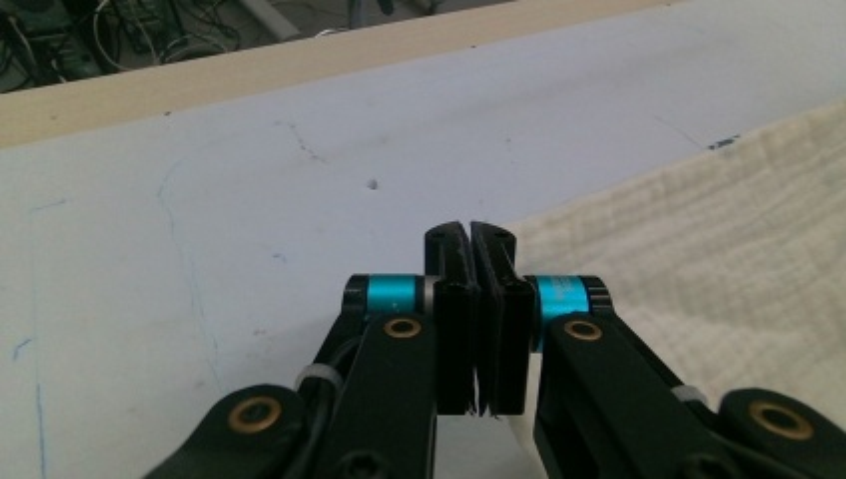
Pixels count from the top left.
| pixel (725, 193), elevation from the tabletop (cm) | 0.0 |
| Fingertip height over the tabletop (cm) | 6.6 |
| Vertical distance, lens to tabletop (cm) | 15.9 |
